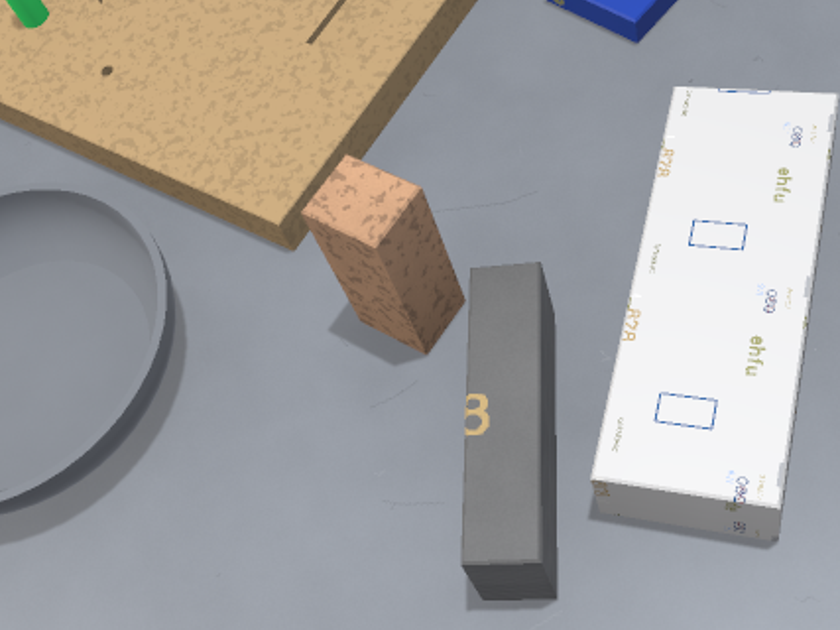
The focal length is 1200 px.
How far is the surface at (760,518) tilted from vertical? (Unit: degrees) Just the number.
0
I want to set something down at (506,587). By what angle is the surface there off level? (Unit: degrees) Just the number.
90
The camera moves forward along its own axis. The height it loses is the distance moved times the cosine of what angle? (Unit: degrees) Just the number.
33
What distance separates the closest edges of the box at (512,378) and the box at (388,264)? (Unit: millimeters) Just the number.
11
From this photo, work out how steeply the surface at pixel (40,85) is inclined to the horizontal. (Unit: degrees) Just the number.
0
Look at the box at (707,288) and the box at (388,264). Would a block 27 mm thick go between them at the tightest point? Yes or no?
yes
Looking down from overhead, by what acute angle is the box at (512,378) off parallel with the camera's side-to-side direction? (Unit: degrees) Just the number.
87
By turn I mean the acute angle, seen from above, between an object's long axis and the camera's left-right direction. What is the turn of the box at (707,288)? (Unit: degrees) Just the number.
75
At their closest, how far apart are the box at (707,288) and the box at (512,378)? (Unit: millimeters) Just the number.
12
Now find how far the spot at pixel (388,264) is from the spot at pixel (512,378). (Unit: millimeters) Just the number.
47
